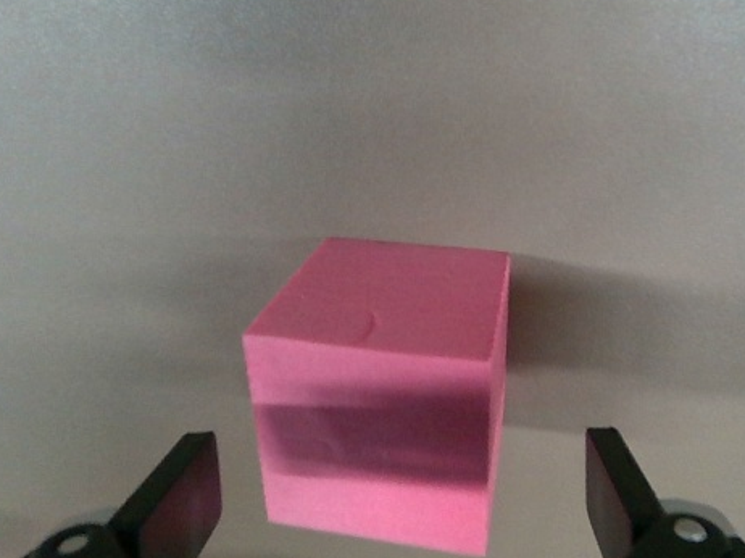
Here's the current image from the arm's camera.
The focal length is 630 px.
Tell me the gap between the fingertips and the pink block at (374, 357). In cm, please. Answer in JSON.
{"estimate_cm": 3.3}
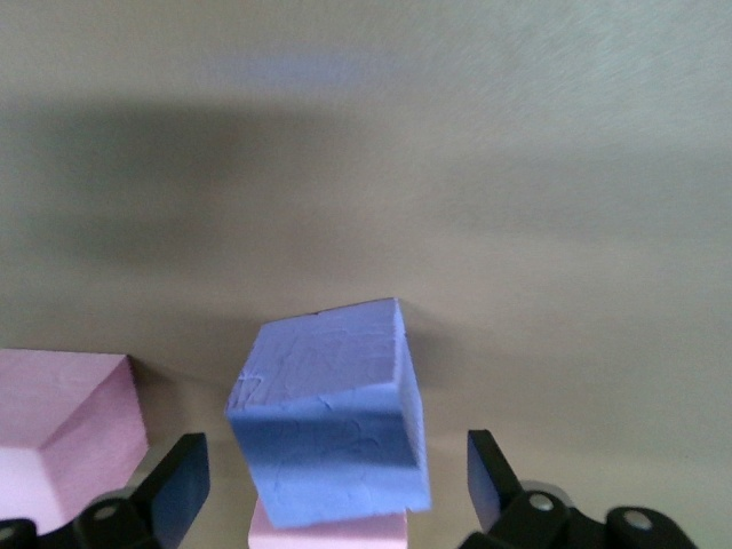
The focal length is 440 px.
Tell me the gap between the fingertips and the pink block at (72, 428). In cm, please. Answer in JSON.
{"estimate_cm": 10.2}
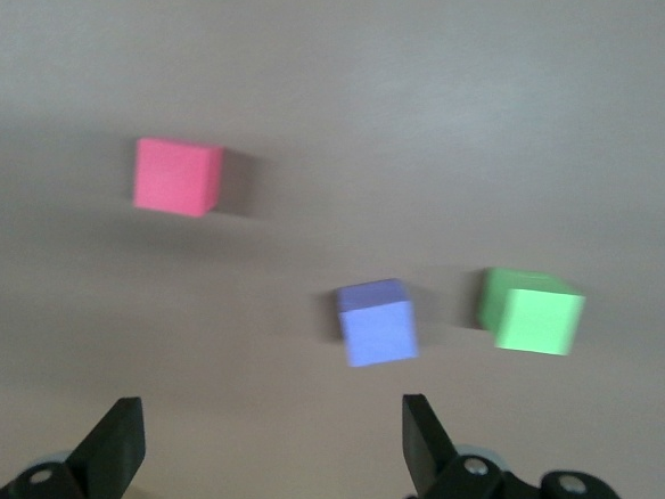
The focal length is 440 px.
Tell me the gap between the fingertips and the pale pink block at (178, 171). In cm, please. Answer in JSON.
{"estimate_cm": 25.8}
